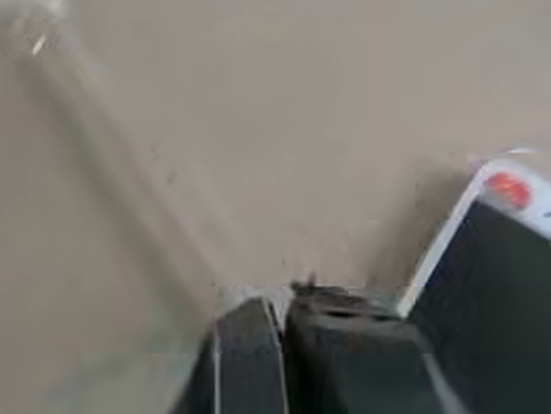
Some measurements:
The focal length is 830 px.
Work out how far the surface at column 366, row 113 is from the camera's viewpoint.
22.0 cm
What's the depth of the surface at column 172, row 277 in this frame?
18.0 cm
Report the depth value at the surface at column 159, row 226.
18.7 cm
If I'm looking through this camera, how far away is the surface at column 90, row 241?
18.1 cm
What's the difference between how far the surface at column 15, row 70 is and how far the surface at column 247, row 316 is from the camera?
12.2 cm
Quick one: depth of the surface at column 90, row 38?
21.7 cm
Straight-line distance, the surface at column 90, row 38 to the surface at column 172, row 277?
7.5 cm
